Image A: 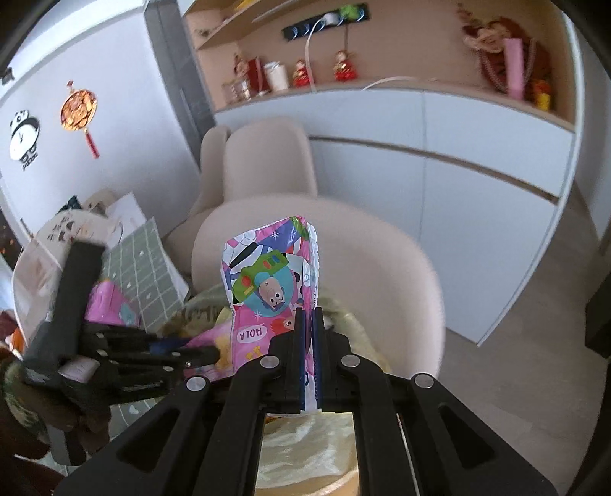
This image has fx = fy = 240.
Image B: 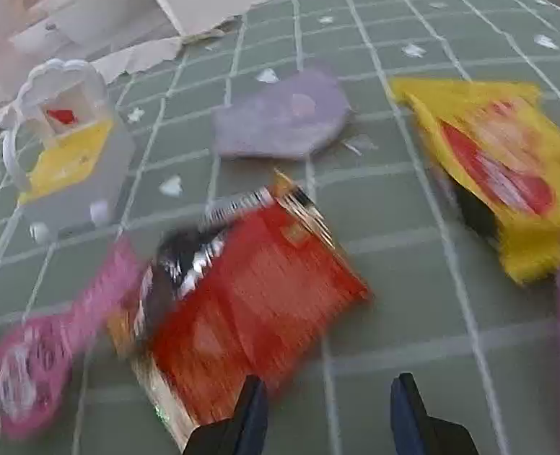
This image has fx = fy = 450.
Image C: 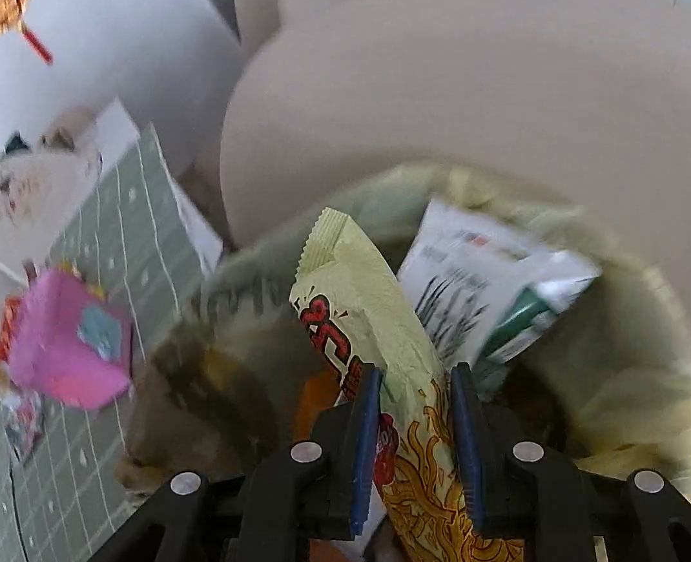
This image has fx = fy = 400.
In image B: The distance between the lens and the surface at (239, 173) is 22.5 centimetres.
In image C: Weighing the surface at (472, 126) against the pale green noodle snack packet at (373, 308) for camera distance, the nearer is the pale green noodle snack packet at (373, 308).
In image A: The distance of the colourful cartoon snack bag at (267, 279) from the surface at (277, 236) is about 2.6 centimetres.
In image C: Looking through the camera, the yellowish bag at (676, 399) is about 7.9 centimetres away.
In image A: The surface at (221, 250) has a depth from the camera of 31.0 centimetres.
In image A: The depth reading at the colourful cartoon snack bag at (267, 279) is 14.0 centimetres.
